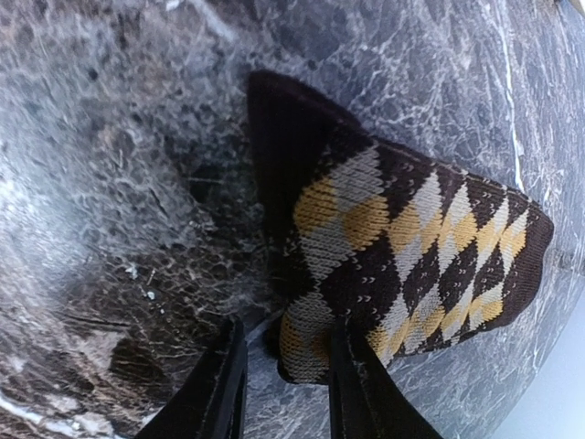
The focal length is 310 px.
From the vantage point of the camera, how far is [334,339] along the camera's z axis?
73mm

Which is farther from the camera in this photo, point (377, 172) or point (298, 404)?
point (298, 404)

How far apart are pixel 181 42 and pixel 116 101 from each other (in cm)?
2.2

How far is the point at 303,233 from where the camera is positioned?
0.083 m

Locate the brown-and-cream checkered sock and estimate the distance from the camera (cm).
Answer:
(402, 238), 8.6 cm

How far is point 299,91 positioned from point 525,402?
64.0 cm

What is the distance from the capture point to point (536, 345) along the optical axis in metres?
0.282

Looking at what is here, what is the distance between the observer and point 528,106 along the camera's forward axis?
14.5 centimetres

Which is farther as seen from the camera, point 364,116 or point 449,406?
point 449,406

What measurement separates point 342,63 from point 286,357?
0.306 ft

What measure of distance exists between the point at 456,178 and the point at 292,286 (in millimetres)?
69

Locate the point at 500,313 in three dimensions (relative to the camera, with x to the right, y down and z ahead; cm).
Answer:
(11.9, 5.1, 13.9)

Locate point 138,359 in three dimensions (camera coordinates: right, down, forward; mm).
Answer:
(-44, 42, 81)

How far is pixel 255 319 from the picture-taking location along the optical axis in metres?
0.095

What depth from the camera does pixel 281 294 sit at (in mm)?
97

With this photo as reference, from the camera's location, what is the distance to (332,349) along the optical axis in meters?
0.075

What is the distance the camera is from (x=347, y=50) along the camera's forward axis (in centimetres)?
8.7

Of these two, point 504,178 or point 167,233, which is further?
point 504,178
